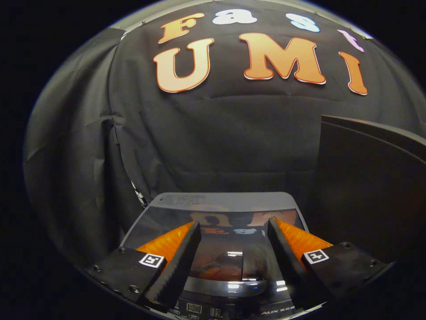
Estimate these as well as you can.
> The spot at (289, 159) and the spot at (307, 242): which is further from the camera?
spot at (289, 159)
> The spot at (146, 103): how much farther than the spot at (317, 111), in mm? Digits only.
139
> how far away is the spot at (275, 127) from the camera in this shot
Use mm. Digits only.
396
